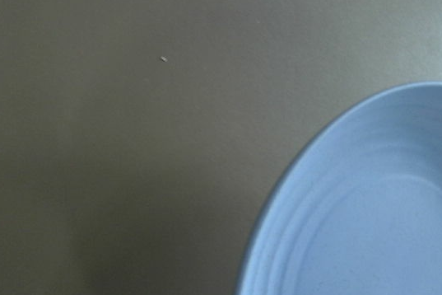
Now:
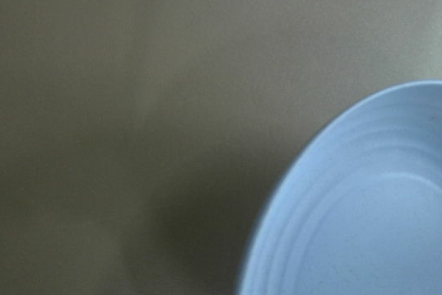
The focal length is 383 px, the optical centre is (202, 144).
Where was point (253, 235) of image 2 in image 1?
moved
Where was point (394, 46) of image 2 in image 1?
out of view
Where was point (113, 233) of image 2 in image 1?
out of view
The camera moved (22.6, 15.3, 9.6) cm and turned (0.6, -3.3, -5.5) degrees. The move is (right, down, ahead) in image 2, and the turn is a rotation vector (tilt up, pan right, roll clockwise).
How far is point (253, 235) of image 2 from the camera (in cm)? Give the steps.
Same point in image 1: it moved, so can't triangulate
Depth ≈ 15.1 cm
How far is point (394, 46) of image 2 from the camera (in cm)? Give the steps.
Same point in image 1: out of view, so can't triangulate
Depth ≈ 25.6 cm
